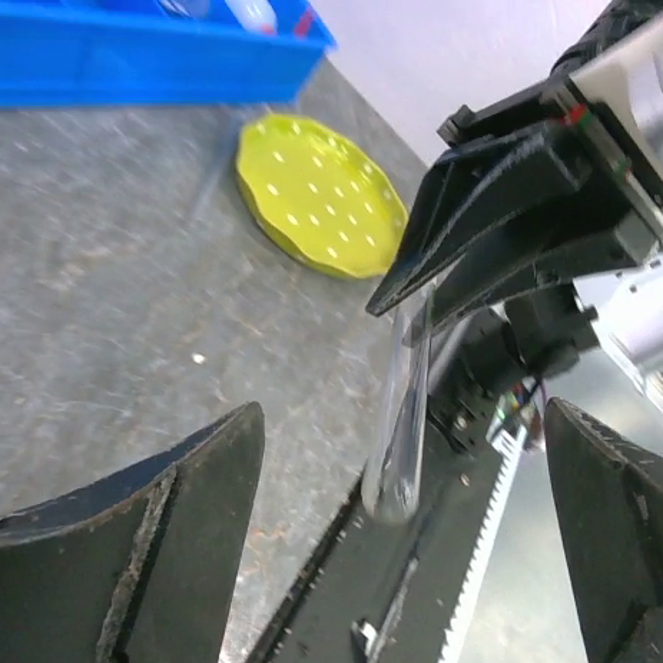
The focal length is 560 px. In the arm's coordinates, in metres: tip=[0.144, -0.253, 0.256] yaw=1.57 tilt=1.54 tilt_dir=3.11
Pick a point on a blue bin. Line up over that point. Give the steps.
Blue bin: at (16, 53)
Going straight down, the gripper lands at: (137, 598)
Offset right in the picture: about -0.179 m
Offset up in the picture: about 0.303 m
Picture right, in the arm's axes = (cos(yaw), sin(yaw)) = (cos(1.57), sin(1.57)) = (0.001, 1.000)
Picture up, in the arm's axes = (-sin(yaw), cos(yaw)) = (-1.000, 0.001)
Move = offset right * picture right + offset up * picture up = -0.179 * (0.001, 1.000) + 0.303 * (-1.000, 0.001) = (-0.303, -0.179) m
Goal = tip + move = (0.144, -0.253) + (-0.303, -0.179) = (-0.159, -0.432) m
Distance to move = sqrt((-0.303)^2 + (-0.179)^2) = 0.352 m
Lined up already (within 0.02 m)? 0.352 >= 0.02, so no
